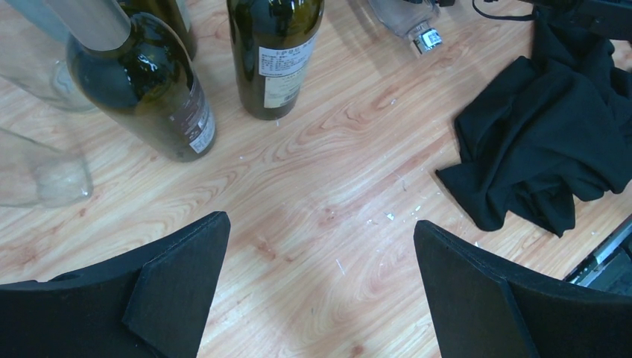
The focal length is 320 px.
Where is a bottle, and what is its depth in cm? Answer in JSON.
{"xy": [133, 74], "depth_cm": 19.7}
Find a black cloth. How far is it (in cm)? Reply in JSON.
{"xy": [542, 127], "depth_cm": 39.9}
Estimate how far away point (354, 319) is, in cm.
40.3
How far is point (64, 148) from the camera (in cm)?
36.6
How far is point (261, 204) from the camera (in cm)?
40.0
